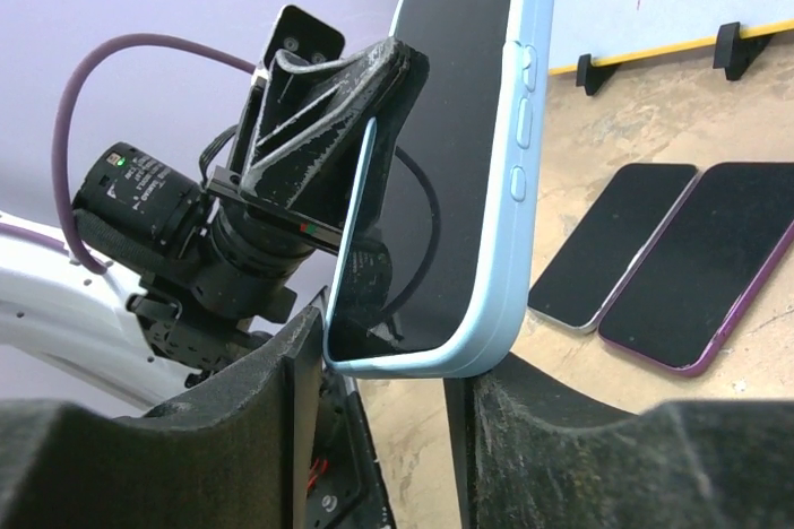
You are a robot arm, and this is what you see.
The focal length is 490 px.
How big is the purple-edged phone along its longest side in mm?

~145 millimetres

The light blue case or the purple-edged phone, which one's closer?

the light blue case

